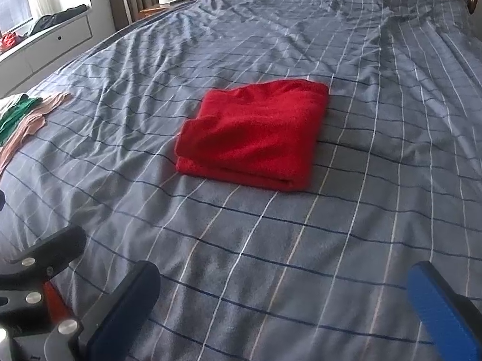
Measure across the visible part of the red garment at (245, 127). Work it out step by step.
Actual size ≈ 16.6 cm
Edge pixels: (193, 118), (317, 140)
Size in pixels = √((317 − 193)² + (140 − 118)²) = 126 px
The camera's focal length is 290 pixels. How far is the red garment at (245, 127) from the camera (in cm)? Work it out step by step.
Distance = focal length × actual size ÷ size in pixels = 290 × 16.6 ÷ 126 = 38.2 cm
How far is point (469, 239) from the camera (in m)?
0.290
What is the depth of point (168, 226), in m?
0.311
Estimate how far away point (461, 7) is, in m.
1.127
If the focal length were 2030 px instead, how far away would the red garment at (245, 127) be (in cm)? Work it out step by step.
Distance = focal length × actual size ÷ size in pixels = 2030 × 16.6 ÷ 126 = 267.4 cm
